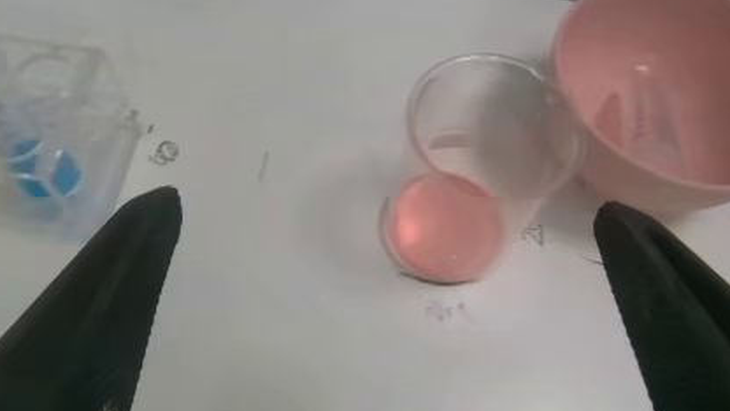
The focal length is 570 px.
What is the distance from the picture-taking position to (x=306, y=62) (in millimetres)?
399

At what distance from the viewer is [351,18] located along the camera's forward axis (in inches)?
16.61

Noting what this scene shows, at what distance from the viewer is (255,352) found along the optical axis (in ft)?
0.985

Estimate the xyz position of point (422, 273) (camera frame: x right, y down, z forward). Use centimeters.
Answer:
(3.2, 3.9, 32.7)

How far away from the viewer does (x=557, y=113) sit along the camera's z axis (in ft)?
0.893

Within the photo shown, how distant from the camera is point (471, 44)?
41.9 centimetres

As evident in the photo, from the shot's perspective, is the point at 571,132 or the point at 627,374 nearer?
the point at 571,132

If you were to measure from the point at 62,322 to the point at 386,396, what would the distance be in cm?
23.7

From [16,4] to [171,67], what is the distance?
5.17 inches

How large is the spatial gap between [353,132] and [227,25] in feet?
0.416

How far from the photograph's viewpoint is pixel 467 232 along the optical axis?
34.4cm

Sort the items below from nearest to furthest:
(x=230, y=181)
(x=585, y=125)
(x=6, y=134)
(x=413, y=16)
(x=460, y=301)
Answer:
1. (x=6, y=134)
2. (x=585, y=125)
3. (x=460, y=301)
4. (x=230, y=181)
5. (x=413, y=16)

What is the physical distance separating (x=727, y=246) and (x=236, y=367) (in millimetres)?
304

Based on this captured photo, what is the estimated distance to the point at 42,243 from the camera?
319mm

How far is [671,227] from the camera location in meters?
0.360

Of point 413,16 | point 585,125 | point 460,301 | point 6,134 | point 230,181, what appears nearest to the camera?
point 6,134

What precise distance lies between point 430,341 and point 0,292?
0.240 m

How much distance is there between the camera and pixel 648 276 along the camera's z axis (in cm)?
10.1

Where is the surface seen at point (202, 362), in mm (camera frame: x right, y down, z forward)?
(-86, 83, 295)

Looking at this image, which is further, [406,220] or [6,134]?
[406,220]

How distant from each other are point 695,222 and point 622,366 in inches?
4.42

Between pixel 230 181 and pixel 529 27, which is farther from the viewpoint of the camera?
pixel 529 27

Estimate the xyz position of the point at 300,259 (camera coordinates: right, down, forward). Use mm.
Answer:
(-37, 31, 328)
